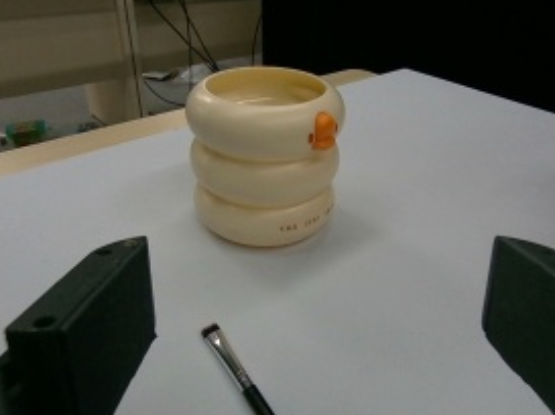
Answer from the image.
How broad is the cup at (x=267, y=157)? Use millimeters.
98
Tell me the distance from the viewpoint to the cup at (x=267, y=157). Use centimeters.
26.2
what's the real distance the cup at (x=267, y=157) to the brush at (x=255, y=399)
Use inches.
5.3
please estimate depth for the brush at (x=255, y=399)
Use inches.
8.2
